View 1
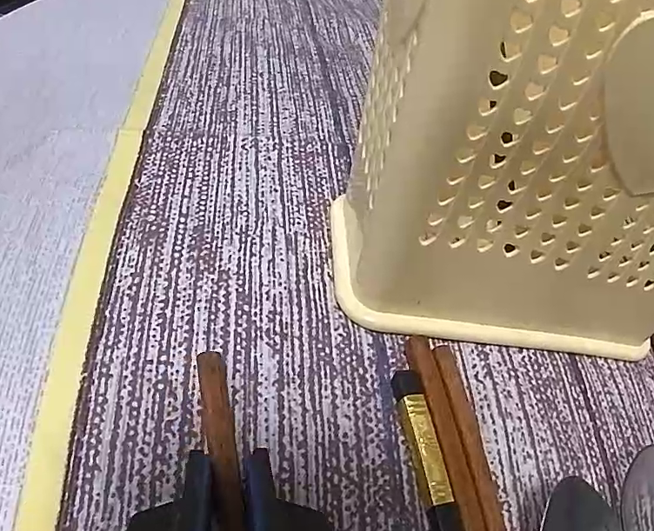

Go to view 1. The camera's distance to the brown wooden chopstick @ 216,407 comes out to 0.132 metres.
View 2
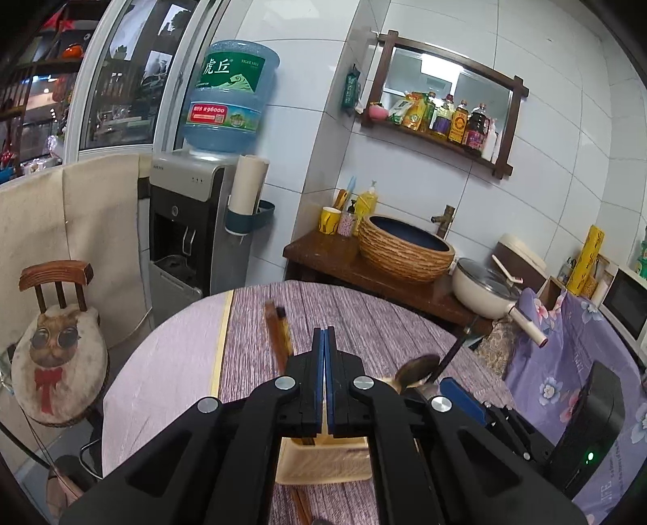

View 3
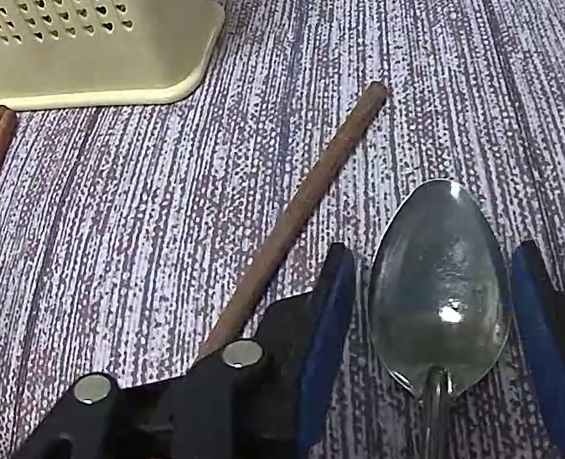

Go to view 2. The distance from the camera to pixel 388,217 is 1.038 metres.
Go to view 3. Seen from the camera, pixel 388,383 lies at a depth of 0.128 metres.
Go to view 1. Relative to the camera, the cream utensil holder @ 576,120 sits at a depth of 0.110 metres.
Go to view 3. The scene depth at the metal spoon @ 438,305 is 0.118 metres.
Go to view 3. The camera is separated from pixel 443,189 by 0.132 metres.
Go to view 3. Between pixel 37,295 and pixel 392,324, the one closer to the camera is pixel 392,324.
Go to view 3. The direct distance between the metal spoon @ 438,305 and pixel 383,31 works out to 0.125 metres.
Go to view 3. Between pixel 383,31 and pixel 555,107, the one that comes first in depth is pixel 555,107.
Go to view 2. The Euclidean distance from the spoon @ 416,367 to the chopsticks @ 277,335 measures 0.130 metres.
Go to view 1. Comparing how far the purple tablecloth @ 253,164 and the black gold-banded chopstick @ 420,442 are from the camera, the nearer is the black gold-banded chopstick.
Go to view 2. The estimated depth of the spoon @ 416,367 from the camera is 0.202 metres.
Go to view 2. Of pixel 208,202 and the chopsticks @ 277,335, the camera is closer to the chopsticks @ 277,335.
